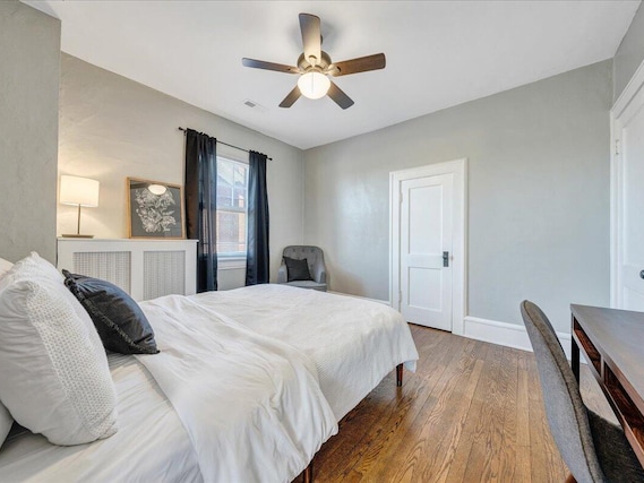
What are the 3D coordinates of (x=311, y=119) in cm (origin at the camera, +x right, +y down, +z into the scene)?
(-14, -163, 350)

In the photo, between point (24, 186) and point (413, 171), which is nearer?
point (24, 186)

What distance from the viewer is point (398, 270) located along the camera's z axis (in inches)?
144

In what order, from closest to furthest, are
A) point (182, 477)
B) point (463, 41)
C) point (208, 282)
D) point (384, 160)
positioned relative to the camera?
1. point (182, 477)
2. point (463, 41)
3. point (208, 282)
4. point (384, 160)

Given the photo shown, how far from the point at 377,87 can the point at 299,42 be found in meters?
0.99

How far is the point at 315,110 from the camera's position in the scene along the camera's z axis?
325cm

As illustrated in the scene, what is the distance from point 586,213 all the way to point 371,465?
282cm

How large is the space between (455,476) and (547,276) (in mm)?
2242

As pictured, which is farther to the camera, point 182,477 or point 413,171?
point 413,171

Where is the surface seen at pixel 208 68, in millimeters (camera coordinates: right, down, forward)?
(-1075, -1639, 2457)

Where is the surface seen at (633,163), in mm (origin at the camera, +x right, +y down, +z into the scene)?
(2260, -571, 1974)

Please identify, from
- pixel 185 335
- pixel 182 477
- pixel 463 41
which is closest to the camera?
pixel 182 477

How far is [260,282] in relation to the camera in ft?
12.5

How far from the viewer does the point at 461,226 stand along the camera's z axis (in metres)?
3.13

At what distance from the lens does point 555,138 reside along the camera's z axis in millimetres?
2623

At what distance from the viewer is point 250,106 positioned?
315 cm

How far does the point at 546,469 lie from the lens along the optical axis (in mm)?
1327

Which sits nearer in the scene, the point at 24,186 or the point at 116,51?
the point at 24,186

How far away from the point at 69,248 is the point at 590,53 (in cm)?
463

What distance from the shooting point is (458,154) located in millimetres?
3165

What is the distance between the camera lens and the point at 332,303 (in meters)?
2.14

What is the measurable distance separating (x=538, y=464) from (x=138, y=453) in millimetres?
1806

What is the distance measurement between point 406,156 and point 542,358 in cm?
321
